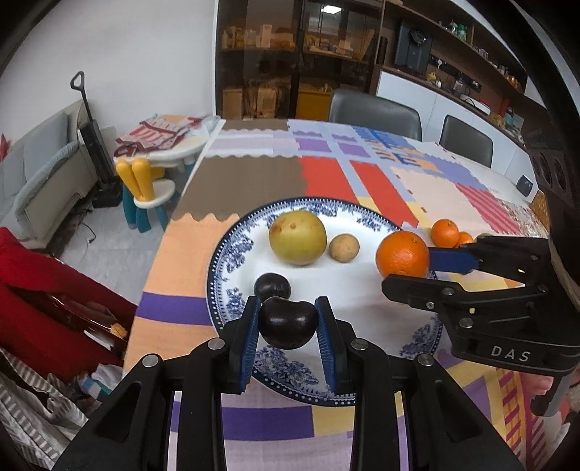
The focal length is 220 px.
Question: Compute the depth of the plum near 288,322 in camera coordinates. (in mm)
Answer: About 101 millimetres.

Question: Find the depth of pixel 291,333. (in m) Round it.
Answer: About 0.10 metres.

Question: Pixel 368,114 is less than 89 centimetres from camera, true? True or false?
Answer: True.

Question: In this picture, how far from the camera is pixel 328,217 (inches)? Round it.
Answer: About 10 inches.

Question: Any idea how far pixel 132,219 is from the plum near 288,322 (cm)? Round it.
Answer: About 144 centimetres.

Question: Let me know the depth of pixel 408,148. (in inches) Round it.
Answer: About 20 inches.

